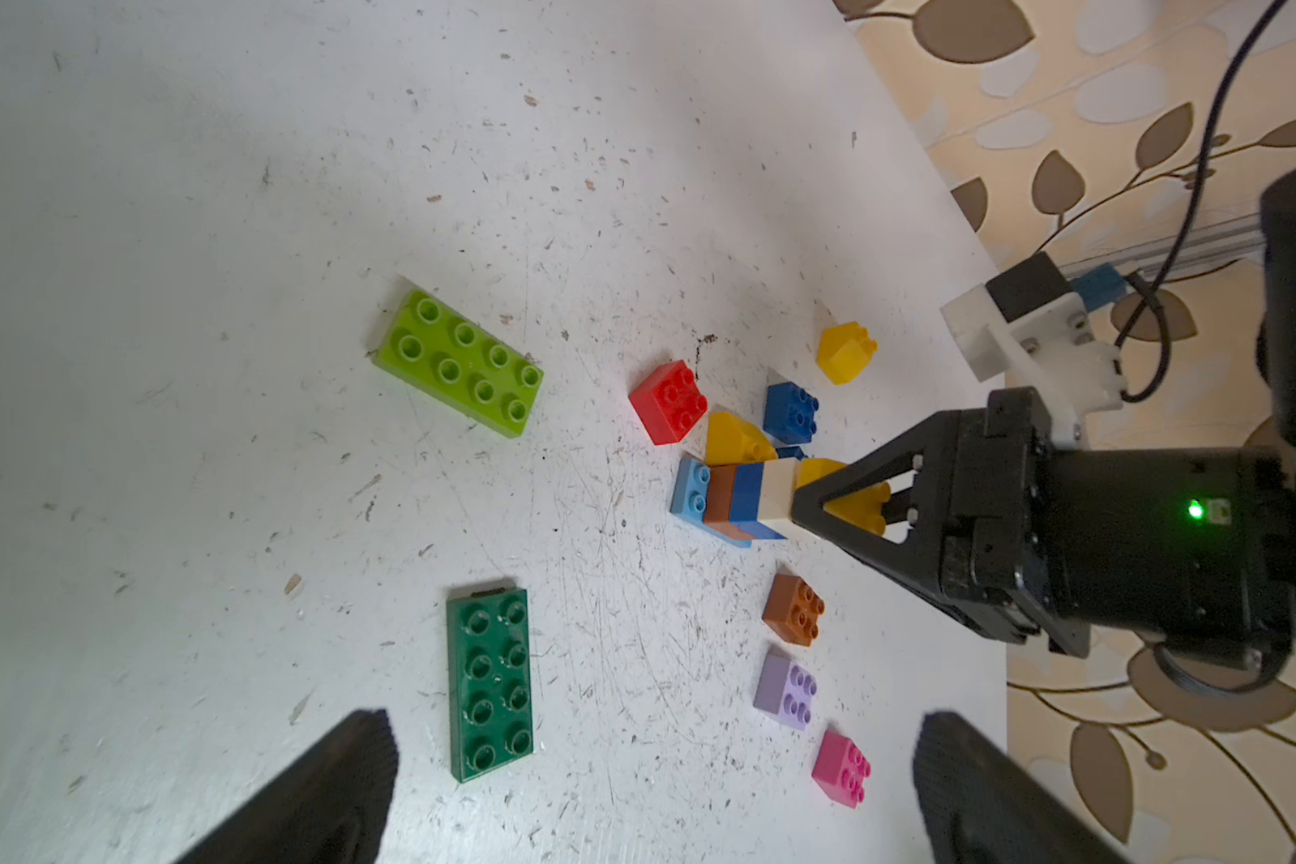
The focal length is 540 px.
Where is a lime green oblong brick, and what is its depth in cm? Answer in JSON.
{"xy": [439, 350], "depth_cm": 21.4}
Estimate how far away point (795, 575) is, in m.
0.356
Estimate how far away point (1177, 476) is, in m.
0.162
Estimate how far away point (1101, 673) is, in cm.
64.9
